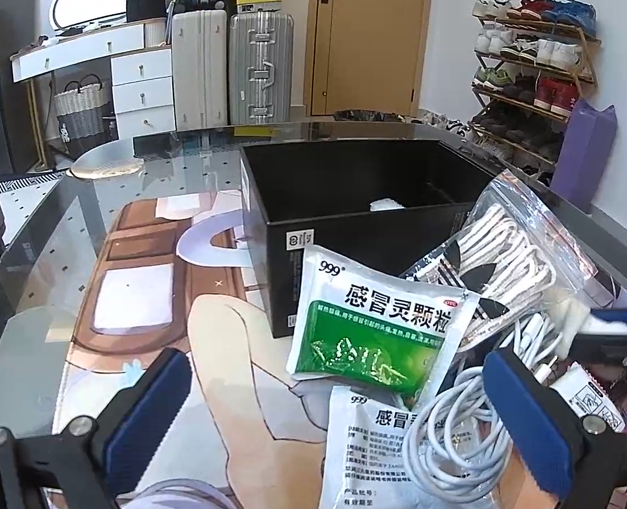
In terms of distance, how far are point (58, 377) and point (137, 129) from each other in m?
1.922

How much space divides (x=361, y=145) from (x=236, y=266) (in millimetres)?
136

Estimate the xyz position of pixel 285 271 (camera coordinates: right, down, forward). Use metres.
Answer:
(-0.014, 0.008, 0.169)

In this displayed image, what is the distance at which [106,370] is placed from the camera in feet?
0.540

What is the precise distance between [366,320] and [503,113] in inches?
76.44

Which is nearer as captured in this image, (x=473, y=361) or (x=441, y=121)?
(x=473, y=361)

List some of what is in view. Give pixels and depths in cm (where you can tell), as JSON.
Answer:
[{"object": "medicine sachets", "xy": [381, 330], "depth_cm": 15.1}, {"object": "coiled white cable", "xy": [459, 433]}]

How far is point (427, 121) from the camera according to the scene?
2.123 meters

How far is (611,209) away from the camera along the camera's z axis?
46.62 inches

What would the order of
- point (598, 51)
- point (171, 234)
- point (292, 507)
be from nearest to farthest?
point (292, 507)
point (171, 234)
point (598, 51)

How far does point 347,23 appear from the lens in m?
2.059

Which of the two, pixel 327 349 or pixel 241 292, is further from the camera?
pixel 241 292

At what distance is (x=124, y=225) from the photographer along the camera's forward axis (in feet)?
0.947

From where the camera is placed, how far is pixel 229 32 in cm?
154.7

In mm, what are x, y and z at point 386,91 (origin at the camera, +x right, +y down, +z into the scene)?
(554, -1264, 2458)

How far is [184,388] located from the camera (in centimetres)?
10.0

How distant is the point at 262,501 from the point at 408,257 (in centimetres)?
14.7

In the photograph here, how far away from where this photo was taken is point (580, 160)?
1106 mm
